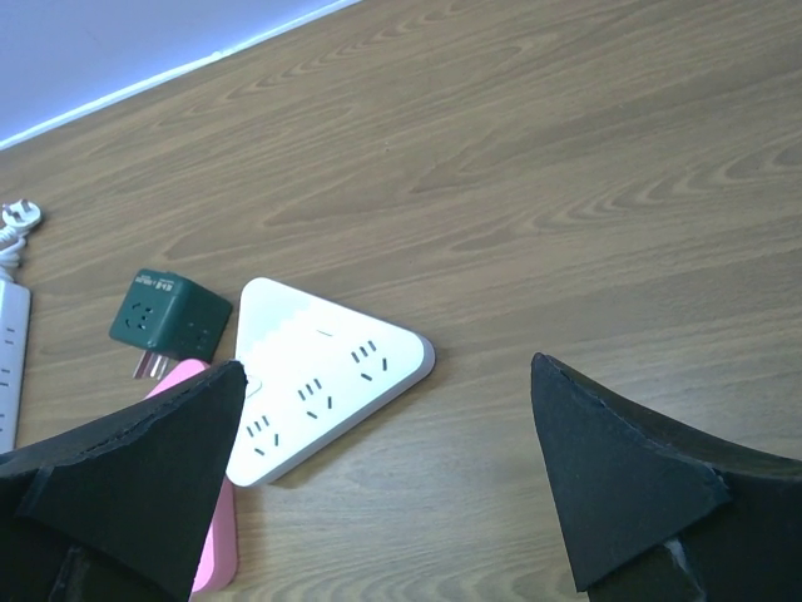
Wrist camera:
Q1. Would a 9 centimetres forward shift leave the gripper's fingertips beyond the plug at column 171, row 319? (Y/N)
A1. N.

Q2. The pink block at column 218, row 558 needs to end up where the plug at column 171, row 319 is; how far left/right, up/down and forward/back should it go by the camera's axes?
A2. Left by 5.1 centimetres, then up by 14.4 centimetres, then forward by 4.7 centimetres.

